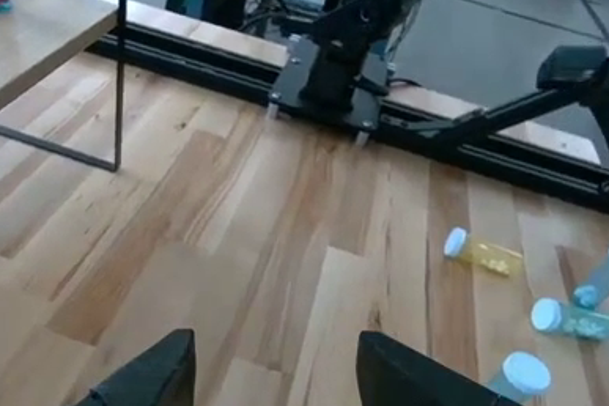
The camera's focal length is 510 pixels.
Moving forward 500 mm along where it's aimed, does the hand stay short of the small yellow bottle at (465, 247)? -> no
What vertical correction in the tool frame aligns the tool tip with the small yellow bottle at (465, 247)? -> down by 0.086 m
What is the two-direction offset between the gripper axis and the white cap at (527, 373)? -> right by 0.164 m and down by 0.110 m
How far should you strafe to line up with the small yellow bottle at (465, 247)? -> right by 0.193 m
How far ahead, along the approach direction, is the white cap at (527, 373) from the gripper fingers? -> 0.170 m
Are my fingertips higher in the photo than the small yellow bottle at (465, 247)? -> no
